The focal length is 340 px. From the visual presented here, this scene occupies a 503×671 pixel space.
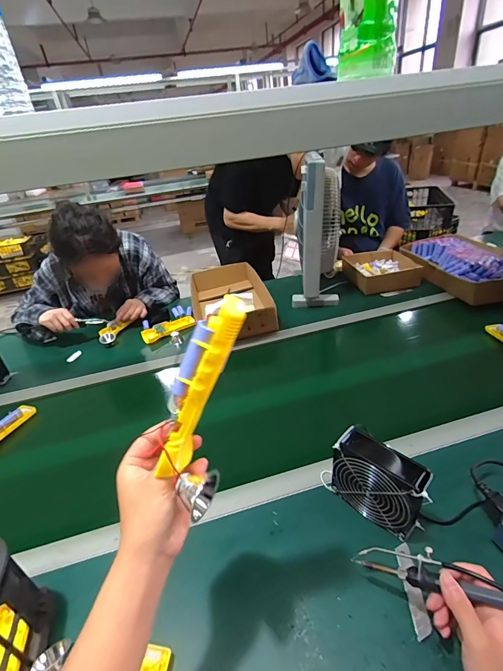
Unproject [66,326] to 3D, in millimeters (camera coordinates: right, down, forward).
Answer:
(-534, -27, 994)

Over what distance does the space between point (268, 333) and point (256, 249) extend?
925 millimetres

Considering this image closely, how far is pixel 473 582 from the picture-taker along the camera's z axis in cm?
35.7

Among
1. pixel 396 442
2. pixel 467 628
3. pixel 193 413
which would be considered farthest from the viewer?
pixel 396 442

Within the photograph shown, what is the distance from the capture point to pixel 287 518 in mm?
522

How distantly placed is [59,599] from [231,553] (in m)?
0.231

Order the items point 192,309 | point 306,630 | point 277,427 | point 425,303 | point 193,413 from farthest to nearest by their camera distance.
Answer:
point 192,309, point 425,303, point 277,427, point 306,630, point 193,413

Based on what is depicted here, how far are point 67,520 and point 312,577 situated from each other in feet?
1.806

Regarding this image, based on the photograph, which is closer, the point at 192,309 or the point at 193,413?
the point at 193,413

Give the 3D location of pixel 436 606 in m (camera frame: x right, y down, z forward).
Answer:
(0.196, 0.287, 0.364)

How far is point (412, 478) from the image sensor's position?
1.466 ft

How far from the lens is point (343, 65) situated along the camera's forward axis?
0.408 meters

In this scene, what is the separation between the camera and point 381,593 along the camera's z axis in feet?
1.393

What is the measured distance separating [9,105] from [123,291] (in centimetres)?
74.3

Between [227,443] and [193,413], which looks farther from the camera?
[227,443]

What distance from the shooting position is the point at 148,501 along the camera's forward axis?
11.50 inches

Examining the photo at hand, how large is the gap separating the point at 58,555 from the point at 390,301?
105.2 centimetres

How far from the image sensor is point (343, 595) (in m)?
0.430

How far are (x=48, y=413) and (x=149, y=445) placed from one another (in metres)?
0.594

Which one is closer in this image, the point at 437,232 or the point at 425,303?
the point at 425,303

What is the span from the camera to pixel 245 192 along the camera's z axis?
1.445 m

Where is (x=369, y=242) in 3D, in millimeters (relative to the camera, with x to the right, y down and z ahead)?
(563, -444, 1635)

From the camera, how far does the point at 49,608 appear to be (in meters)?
0.443
